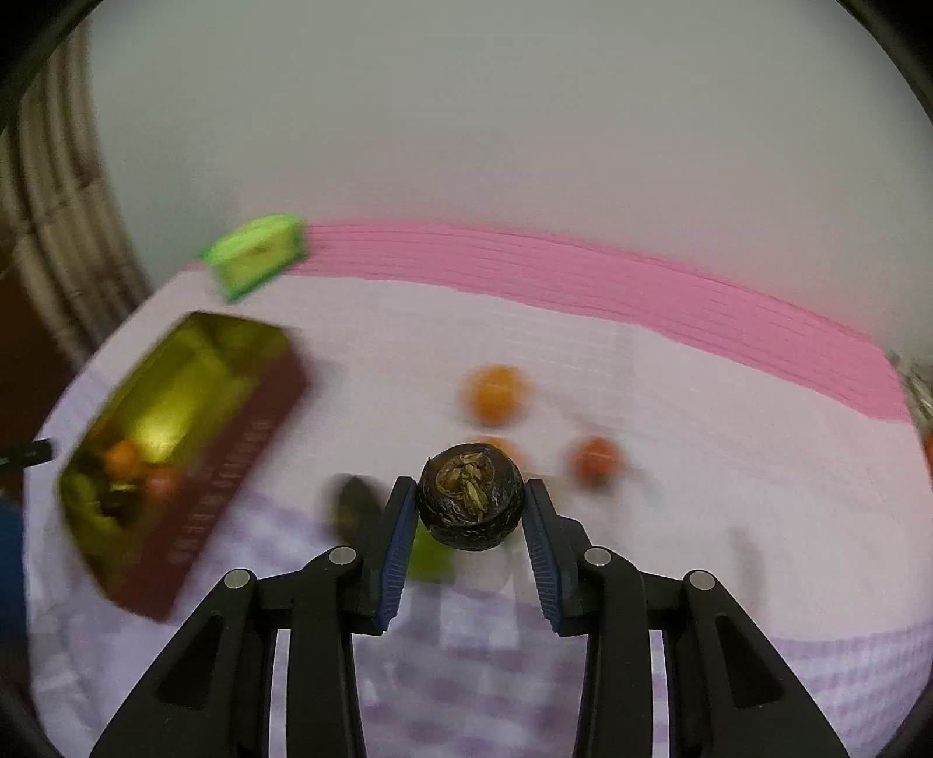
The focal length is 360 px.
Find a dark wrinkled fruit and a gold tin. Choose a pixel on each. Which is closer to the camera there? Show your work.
Dark wrinkled fruit: at (470, 503), depth: about 10.5 cm
Gold tin: at (234, 432), depth: about 19.2 cm
Comparison: 10.5 < 19.2
Closer: dark wrinkled fruit
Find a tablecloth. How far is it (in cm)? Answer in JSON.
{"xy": [700, 467], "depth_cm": 20.1}
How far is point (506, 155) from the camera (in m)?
0.355
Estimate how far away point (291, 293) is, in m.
0.371
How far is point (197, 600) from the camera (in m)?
0.148
